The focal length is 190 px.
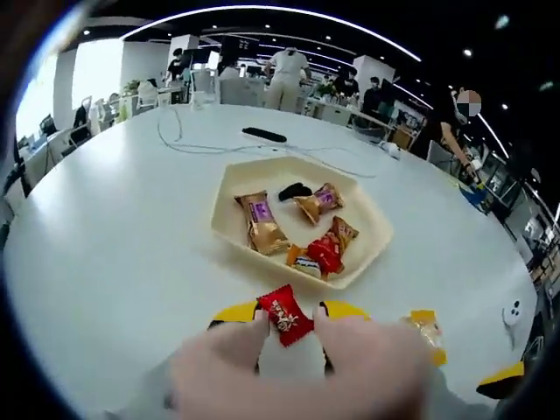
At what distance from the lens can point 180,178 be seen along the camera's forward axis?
0.240 metres

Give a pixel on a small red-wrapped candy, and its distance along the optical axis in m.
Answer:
[285, 315], 0.116 m

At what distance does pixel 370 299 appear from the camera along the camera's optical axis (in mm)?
154

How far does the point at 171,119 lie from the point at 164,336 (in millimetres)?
661

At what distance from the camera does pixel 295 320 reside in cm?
11.5

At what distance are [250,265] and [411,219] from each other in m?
0.297

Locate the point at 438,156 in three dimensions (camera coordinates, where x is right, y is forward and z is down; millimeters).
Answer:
(1087, 939, -428)

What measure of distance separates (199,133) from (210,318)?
0.432m

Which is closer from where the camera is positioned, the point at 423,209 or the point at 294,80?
the point at 423,209

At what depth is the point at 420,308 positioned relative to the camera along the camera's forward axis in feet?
0.488

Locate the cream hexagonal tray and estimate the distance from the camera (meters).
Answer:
[229,229], 0.173 meters

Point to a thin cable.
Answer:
[188, 148]

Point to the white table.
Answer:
[114, 236]

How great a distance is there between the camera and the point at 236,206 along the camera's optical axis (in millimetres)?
197

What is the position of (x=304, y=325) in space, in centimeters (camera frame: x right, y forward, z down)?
(1.2, 11.5, 7.7)

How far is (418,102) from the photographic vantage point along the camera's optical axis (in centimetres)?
376.5

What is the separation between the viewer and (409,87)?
363.6 cm

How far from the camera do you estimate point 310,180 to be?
0.280 m

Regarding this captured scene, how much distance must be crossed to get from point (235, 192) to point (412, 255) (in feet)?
0.832

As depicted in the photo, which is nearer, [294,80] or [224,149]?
[224,149]

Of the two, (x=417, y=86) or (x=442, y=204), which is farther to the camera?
(x=417, y=86)

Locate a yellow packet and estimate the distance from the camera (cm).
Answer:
(426, 326), 11.7 cm
